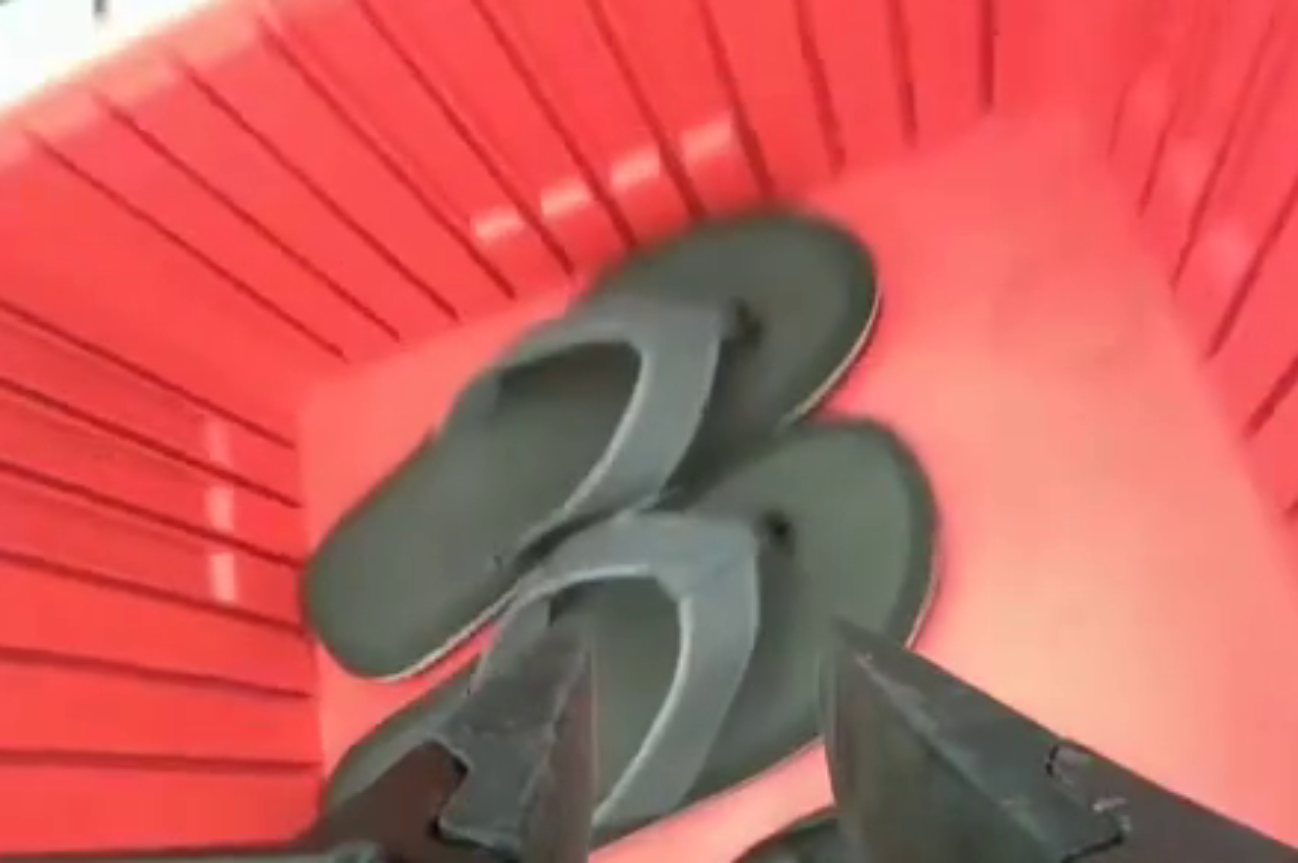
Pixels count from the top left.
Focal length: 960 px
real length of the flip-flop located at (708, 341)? 29.0 cm.
